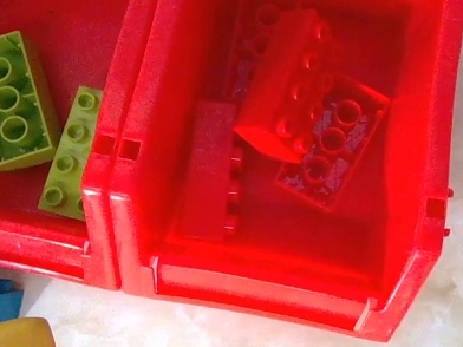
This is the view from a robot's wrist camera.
1. After a horizontal flip of the picture, would the lime green lego at pixel 5,82 sit further to the right or left than the red studded plastic brick at pixel 280,111?
Right.
2. Suppose the picture is mirrored top-to-bottom. Is the lime green lego at pixel 5,82 then to the left or right of the red studded plastic brick at pixel 280,111?
Left.
